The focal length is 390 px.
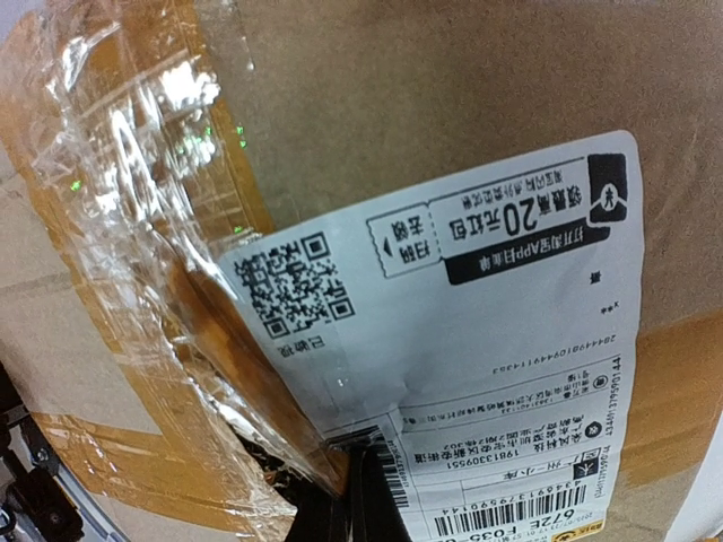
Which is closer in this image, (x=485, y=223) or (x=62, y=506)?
(x=485, y=223)

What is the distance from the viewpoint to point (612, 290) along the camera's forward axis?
0.07 metres

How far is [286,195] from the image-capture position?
0.07 metres

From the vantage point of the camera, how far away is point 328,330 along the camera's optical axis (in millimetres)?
81

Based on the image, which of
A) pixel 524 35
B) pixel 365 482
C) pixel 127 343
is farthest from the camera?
pixel 127 343

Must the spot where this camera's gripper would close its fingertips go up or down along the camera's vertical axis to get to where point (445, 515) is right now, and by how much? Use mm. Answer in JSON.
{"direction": "down", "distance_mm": 22}

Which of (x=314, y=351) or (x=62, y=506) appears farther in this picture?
(x=62, y=506)

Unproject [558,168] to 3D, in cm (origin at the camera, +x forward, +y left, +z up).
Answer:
(6.2, -3.7, 1.9)

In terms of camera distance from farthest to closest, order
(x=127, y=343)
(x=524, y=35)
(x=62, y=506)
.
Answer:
1. (x=62, y=506)
2. (x=127, y=343)
3. (x=524, y=35)

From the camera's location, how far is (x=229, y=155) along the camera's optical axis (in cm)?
7.0

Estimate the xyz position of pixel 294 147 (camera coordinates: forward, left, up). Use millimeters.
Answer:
(68, 11, 23)

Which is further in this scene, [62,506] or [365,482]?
[62,506]

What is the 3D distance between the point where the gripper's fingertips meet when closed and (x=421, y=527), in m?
0.04

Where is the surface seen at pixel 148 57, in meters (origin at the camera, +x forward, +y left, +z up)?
(0.064, 0.042, 0.044)

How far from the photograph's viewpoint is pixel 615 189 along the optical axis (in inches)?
2.40

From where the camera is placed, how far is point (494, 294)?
2.84 inches

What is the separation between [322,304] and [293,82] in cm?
4.3

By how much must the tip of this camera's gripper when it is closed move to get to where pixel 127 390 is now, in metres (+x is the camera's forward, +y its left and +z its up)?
(0.015, 0.073, 0.013)

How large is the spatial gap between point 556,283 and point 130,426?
5.50 inches

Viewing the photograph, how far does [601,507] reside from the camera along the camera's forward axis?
95mm

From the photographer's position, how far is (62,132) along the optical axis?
2.92 inches

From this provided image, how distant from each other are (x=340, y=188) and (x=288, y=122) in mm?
15

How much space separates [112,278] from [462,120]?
0.09 m

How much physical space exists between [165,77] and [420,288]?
67 millimetres

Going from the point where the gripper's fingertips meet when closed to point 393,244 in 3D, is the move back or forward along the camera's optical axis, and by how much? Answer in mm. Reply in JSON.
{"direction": "back", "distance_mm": 22}

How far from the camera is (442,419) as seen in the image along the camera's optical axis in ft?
0.28
